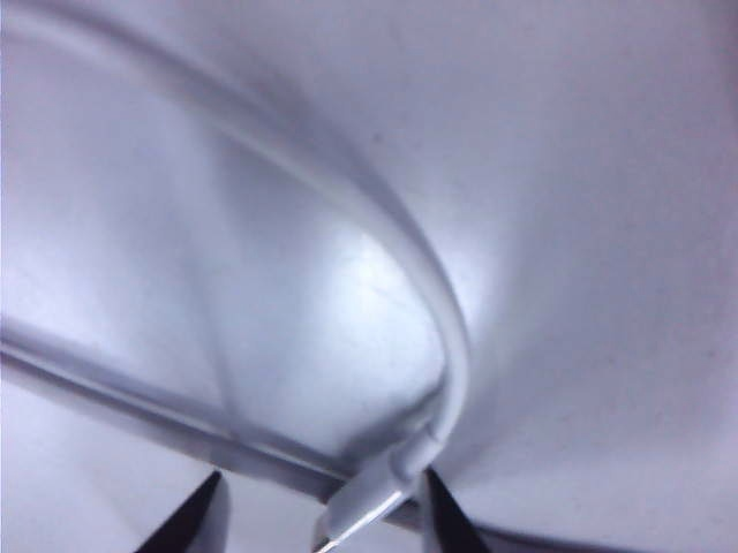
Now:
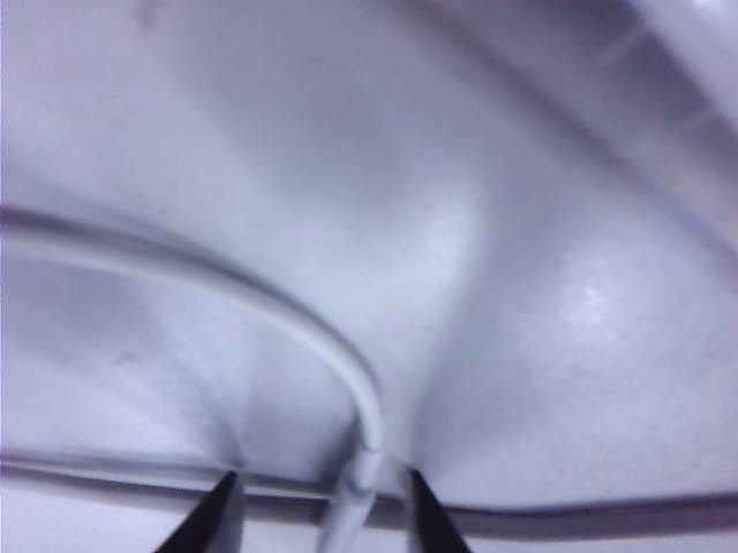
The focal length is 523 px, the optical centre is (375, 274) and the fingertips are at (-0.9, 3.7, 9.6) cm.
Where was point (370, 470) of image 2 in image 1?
[424, 458]
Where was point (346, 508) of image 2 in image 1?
[386, 490]
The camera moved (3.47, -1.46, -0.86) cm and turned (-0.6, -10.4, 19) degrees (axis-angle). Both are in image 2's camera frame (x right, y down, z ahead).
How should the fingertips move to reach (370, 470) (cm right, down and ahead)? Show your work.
In image 1: (424, 458)
Lens distortion: small
Corrected for the turn = (424, 458) rotated by (0.6, 10.4, -19) degrees = (580, 417)
Shift in x = 580 - 370 = 210 px
Pixels from centre = 580 - 375 = 205 px
Depth = (focal length * move right - pixels from centre * move ahead) / shift = (523 * 3.47 - 205 * (-0.86)) / 210 = (1814.81 - (-176.3)) / 210 = 1991.11 / 210 = 9.5 cm
Right of the camera = (x - centre x) * depth / focal length = (370 - 375) * 9.5 / 523 = -0.1 cm
Down from the camera = (y - centre y) * depth / focal length = (470 - 274) * 9.5 / 523 = 3.6 cm
Offset = (right, down, depth) - fingertips = (-0.1, 3.6, 9.5) - (-0.9, 3.7, 9.6) = (0.8, -0.1, -0.1) cm
Would closing now pinch that exact spot? yes
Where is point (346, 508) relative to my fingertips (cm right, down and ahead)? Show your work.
In image 1: (386, 490)
Lens distortion: small
Corrected for the turn = (386, 490) rotated by (0.6, 10.4, -19) degrees = (552, 459)
Shift in x = 552 - 346 = 206 px
Pixels from centre = 552 - 375 = 177 px
Depth = (focal length * move right - pixels from centre * move ahead) / shift = (523 * 3.47 - 177 * (-0.86)) / 206 = (1814.81 - (-152.22)) / 206 = 1967.03 / 206 = 9.5 cm
Right of the camera = (x - centre x) * depth / focal length = (346 - 375) * 9.5 / 523 = -0.5 cm
Down from the camera = (y - centre y) * depth / focal length = (508 - 274) * 9.5 / 523 = 4.3 cm
Offset = (right, down, depth) - fingertips = (-0.5, 4.3, 9.5) - (-0.9, 3.7, 9.6) = (0.4, 0.6, -0.1) cm
Would closing now pinch that exact spot? yes
